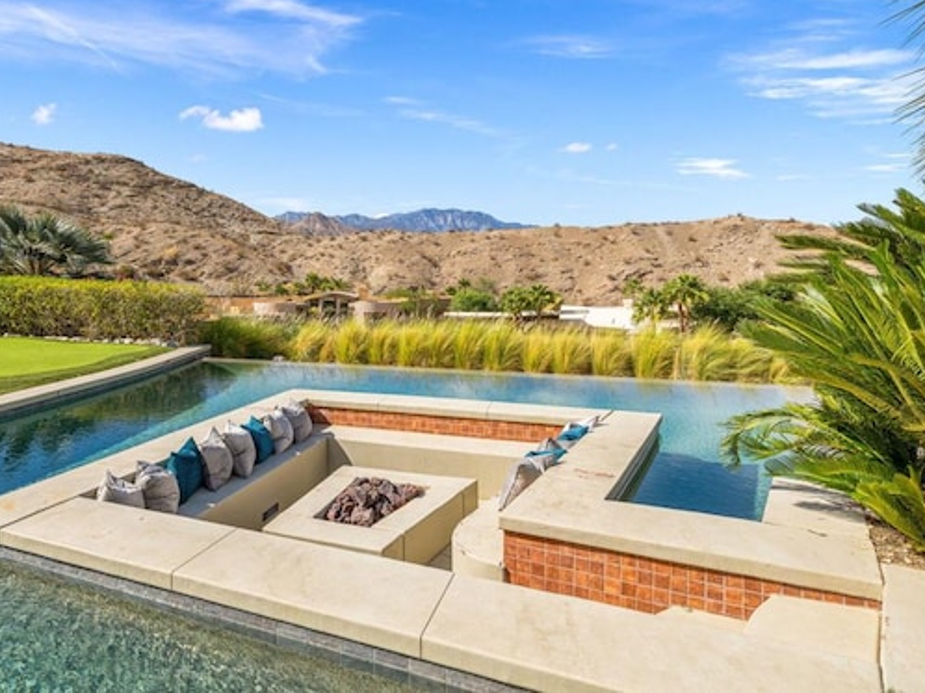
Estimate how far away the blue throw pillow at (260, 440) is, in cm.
525.4
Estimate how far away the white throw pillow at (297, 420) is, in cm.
585.9
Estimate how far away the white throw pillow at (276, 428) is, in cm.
549.6
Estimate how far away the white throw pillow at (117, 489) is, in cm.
396.5
